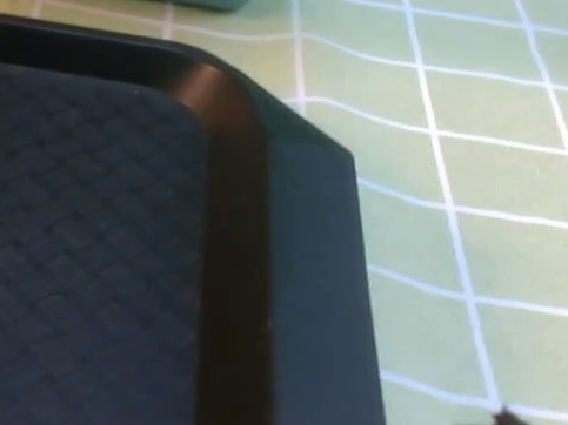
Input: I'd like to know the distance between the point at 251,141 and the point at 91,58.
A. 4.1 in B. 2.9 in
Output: B.
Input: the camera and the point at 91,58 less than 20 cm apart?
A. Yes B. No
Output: B.
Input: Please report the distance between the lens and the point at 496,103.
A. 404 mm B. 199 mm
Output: A.
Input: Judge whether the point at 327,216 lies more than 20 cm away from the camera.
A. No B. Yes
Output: B.
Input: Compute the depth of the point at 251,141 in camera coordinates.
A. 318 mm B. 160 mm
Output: A.
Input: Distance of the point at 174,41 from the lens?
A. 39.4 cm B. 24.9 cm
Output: A.
